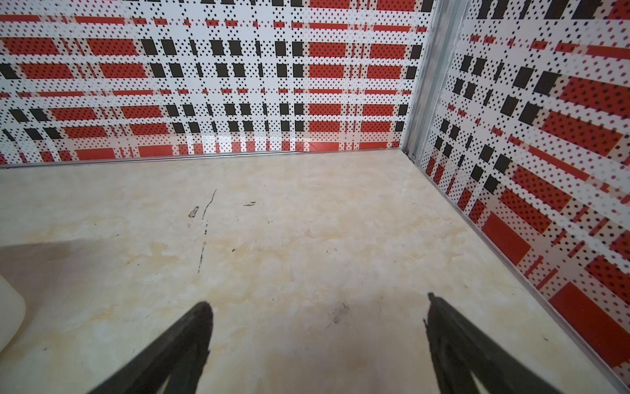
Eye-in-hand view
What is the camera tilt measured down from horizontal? 35°.
